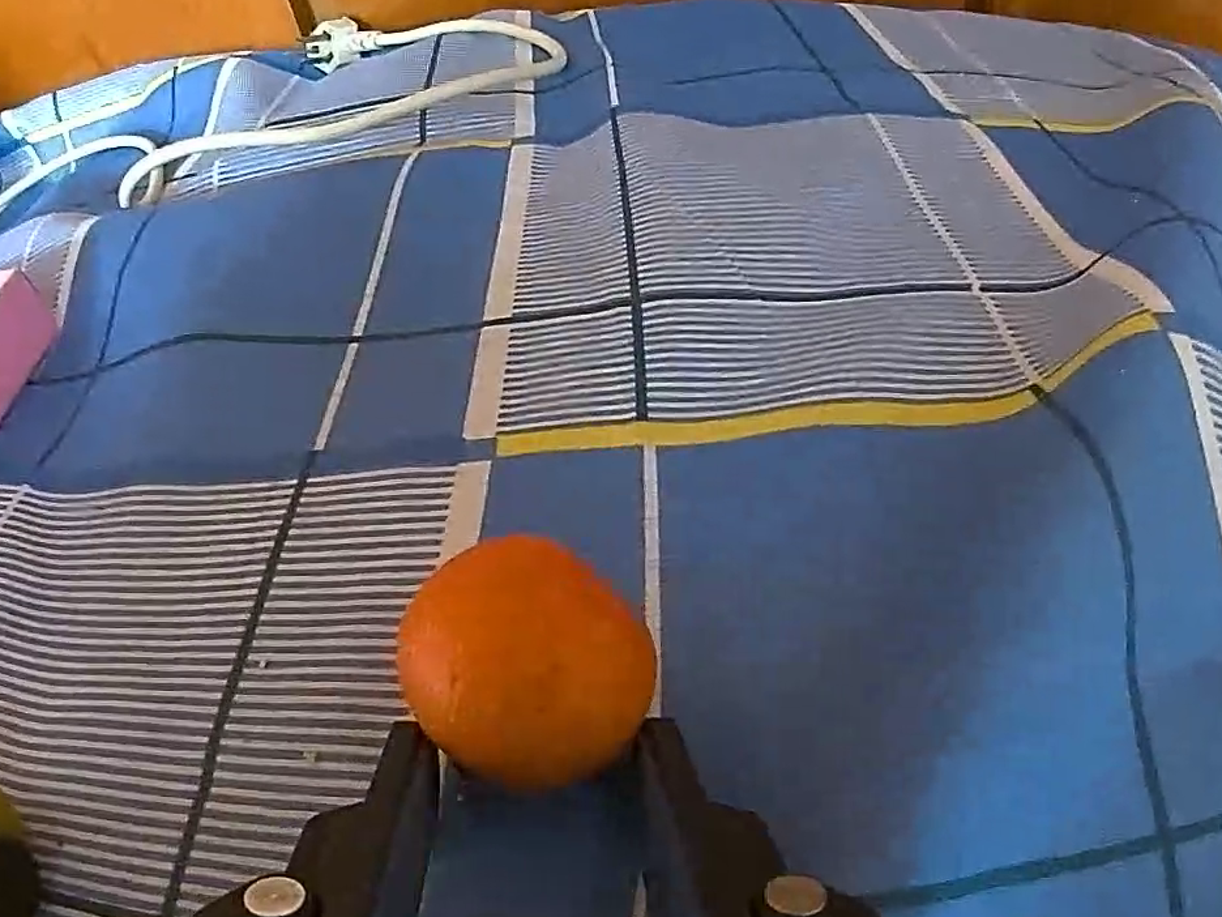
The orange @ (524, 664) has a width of 3.7 cm.
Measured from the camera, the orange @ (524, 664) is 10.6 cm away.
